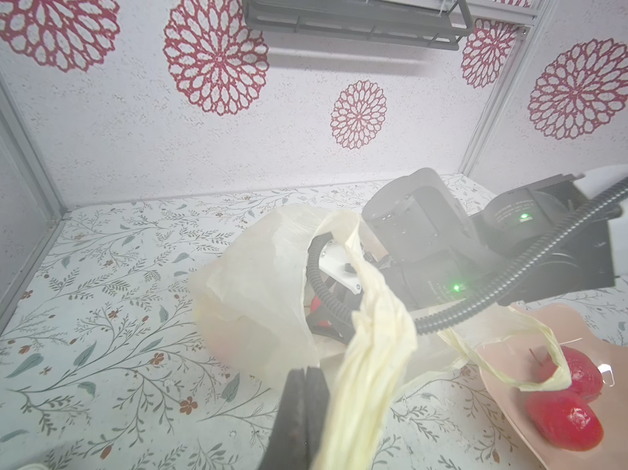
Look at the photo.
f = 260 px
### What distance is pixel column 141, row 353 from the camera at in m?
0.338 m

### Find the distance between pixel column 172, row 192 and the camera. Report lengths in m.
0.644 m

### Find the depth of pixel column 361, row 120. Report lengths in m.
0.720 m

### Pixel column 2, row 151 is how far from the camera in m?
0.445 m

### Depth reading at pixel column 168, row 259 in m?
0.465 m

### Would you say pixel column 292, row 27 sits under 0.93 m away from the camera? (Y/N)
Y

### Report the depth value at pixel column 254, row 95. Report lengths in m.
0.589 m

